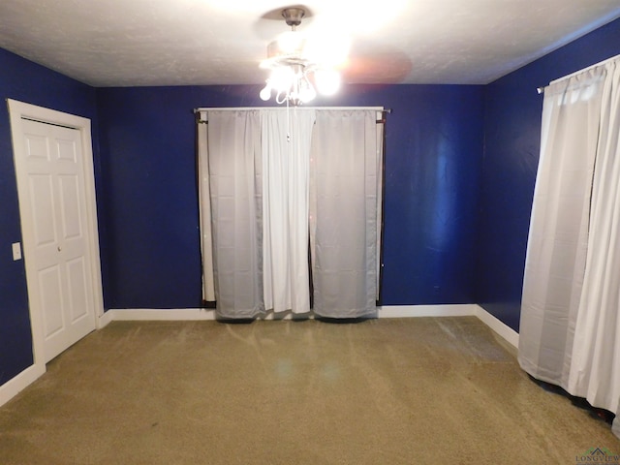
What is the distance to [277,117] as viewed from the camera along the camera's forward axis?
356 centimetres

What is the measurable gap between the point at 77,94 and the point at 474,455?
427 cm

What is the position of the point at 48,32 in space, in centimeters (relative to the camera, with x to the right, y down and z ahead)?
(-166, -127, 222)

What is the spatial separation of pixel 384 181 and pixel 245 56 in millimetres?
1837

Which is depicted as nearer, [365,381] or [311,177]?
[365,381]

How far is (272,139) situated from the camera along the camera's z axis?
357 cm

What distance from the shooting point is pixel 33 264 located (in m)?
2.74

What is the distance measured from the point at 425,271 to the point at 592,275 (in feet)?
5.90

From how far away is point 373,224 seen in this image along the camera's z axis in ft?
12.2

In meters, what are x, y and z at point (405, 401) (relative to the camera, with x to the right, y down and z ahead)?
(0.67, 1.18, 2.44)

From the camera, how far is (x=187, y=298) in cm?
389

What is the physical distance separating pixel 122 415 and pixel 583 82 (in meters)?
3.72

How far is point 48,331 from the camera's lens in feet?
9.93

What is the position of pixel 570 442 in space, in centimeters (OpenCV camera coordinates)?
(151, 122, 203)

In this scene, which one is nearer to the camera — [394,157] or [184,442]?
[184,442]

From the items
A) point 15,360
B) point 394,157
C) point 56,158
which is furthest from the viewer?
point 394,157

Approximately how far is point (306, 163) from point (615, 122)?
7.89 ft

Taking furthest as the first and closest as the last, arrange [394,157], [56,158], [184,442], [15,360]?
1. [394,157]
2. [56,158]
3. [15,360]
4. [184,442]

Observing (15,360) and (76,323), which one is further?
(76,323)

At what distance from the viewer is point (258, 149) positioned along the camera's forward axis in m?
3.55

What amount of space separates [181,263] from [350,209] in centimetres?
192

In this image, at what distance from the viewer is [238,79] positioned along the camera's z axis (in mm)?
3393

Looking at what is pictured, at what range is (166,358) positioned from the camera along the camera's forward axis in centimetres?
305
